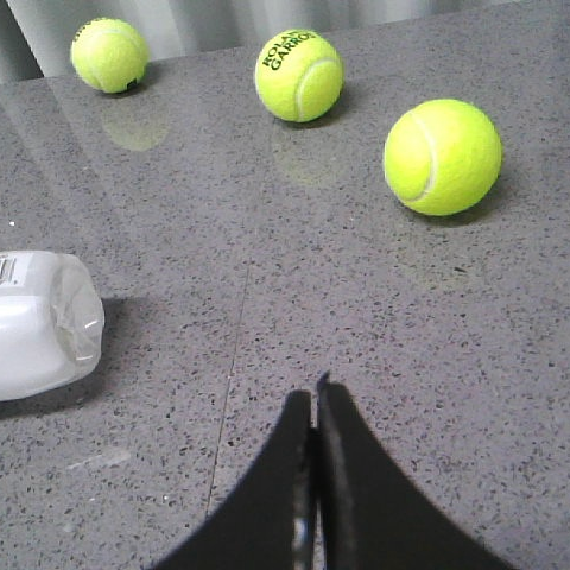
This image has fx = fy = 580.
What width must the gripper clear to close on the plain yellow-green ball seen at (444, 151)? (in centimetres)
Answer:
Somewhere near 6.6 cm.
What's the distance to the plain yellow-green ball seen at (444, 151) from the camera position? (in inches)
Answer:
Close to 12.5 in.
